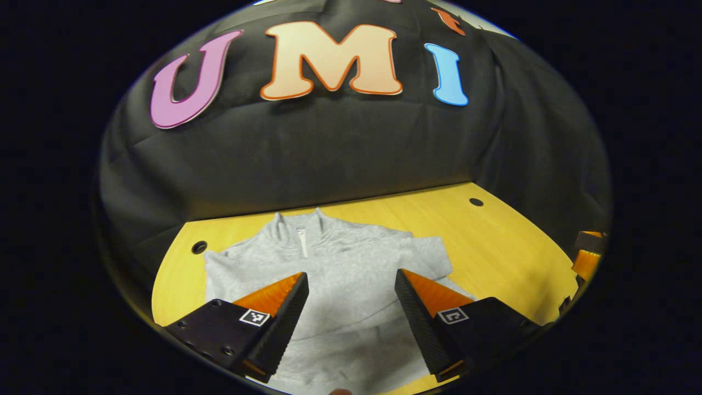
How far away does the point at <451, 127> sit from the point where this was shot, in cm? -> Looks like 43.4 centimeters.
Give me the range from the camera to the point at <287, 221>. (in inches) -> The point at <287, 221> sits about 16.1 inches away.
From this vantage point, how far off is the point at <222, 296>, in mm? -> Estimated at 186 millimeters.
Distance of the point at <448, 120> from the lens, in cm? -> Estimated at 41.9 centimeters.
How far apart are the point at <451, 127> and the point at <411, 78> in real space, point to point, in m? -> Estimated: 0.214 meters.
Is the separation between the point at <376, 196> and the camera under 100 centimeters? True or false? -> true
